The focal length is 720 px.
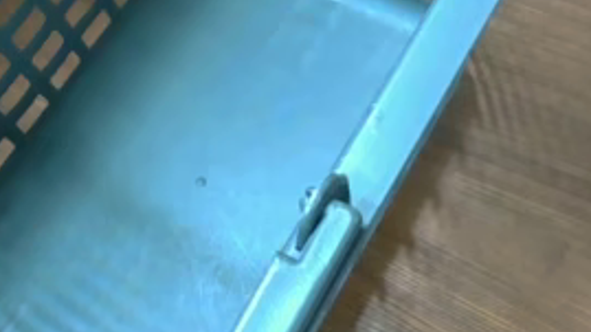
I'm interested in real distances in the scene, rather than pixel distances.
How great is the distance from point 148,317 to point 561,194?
27.7cm

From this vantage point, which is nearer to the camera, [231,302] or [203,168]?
[231,302]

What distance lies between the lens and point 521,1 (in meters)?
0.53

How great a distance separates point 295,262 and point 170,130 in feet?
1.03

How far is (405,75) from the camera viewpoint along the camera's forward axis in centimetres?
21.0

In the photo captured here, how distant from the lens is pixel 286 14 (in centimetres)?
51.1

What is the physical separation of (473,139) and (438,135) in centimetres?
2.4

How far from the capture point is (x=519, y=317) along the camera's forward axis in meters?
0.43

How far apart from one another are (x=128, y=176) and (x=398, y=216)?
0.18 metres

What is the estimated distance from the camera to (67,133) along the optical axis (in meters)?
0.49

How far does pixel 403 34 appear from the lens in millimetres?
496

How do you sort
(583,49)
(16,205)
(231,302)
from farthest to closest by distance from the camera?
(583,49) → (16,205) → (231,302)

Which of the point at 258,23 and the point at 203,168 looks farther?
the point at 258,23

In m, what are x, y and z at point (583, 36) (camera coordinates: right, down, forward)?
(0.206, -0.093, 0.508)

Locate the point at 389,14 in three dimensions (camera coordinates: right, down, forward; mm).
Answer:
(66, -105, 500)

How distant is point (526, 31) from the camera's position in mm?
515

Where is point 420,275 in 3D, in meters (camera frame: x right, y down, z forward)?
(0.080, 0.070, 0.453)

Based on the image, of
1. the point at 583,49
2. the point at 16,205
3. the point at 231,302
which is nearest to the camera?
the point at 231,302

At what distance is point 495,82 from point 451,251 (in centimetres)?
12.9

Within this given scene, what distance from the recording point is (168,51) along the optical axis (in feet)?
1.66

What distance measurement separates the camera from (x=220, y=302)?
1.446ft
